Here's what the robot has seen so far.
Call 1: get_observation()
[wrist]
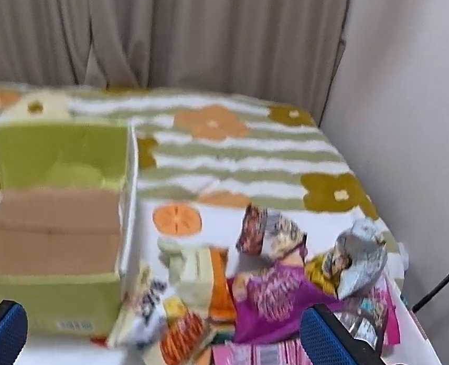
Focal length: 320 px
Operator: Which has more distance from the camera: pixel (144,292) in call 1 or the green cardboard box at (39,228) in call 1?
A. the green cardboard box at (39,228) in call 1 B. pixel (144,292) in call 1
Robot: A. the green cardboard box at (39,228) in call 1
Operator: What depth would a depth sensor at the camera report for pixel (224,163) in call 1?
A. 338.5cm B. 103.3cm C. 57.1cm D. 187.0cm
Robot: B. 103.3cm
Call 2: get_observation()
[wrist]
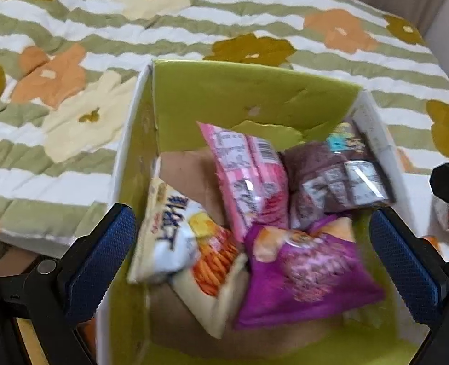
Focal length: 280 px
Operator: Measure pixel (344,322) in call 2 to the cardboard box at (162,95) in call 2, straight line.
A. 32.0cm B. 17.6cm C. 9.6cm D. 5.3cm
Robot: A. 32.0cm
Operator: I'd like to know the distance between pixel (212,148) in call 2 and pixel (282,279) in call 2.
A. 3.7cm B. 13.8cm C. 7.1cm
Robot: B. 13.8cm
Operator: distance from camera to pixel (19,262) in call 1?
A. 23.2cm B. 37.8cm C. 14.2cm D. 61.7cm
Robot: B. 37.8cm
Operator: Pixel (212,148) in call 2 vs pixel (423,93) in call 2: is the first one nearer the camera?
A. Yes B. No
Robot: A. Yes
